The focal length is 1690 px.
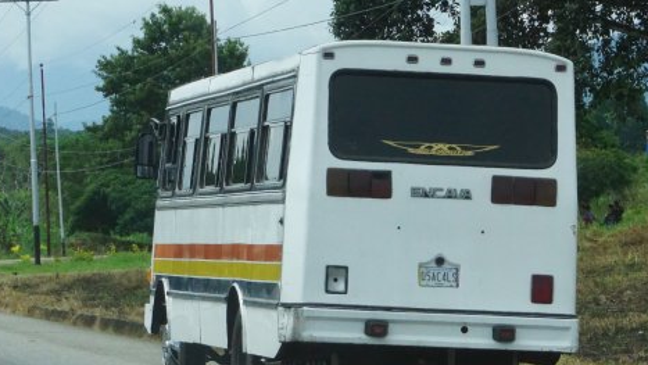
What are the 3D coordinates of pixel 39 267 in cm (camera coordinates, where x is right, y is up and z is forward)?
(-1059, -315, 6304)

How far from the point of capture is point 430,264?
12724mm

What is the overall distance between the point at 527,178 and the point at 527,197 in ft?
0.50

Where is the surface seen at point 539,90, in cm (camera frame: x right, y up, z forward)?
(168, 72, 1319)

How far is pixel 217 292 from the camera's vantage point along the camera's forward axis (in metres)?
14.8

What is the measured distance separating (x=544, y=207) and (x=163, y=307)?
18.4ft

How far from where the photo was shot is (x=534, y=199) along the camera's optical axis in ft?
42.4

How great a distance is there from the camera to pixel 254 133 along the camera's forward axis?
14160 millimetres

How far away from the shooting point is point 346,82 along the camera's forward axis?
12888 millimetres

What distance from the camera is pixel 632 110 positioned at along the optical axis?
36313 mm

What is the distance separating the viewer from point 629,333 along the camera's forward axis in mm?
18265

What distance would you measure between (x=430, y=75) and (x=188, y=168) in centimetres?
403

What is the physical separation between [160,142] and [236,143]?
291cm

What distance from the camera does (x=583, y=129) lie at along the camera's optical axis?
43032mm

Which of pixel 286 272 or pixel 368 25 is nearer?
pixel 286 272

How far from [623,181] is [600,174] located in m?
1.29

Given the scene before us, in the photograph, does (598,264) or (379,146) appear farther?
(598,264)

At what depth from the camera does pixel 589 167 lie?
78.3 metres

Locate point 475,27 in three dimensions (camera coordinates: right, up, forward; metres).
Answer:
(3.25, 3.34, 36.24)

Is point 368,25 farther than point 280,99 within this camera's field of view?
Yes

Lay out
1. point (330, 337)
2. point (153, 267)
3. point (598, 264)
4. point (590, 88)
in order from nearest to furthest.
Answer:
point (330, 337) → point (153, 267) → point (598, 264) → point (590, 88)

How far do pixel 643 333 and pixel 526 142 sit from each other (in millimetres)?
5680

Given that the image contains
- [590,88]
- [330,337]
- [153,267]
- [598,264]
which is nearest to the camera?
[330,337]
